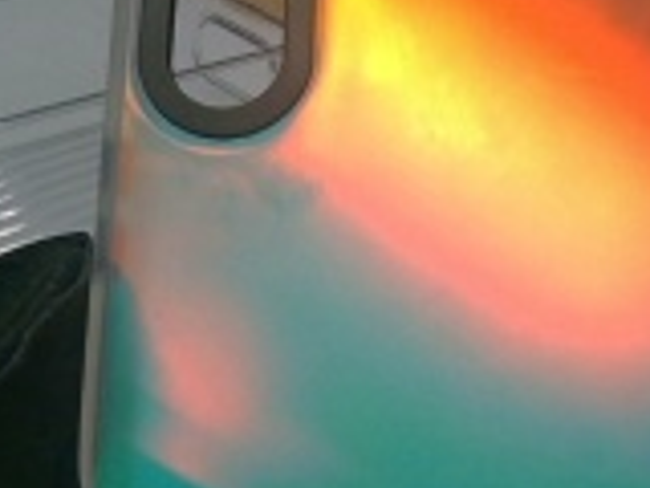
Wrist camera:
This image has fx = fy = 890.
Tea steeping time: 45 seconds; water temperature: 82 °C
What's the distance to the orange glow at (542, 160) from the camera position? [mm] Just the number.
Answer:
87
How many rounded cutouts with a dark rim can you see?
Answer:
There is one rounded cutout with a dark rim.
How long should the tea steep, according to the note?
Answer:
The tea should steep for 45 seconds.
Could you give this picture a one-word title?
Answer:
Iridescence
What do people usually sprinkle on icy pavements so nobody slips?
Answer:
Salt or grit
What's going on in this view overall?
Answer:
A smooth, shiny panel fills most of the view, with yellow, orange and pink blending into teal. Near its top left is a rounded opening with a dark rim, and a pale grey background and something dark show along the left side.
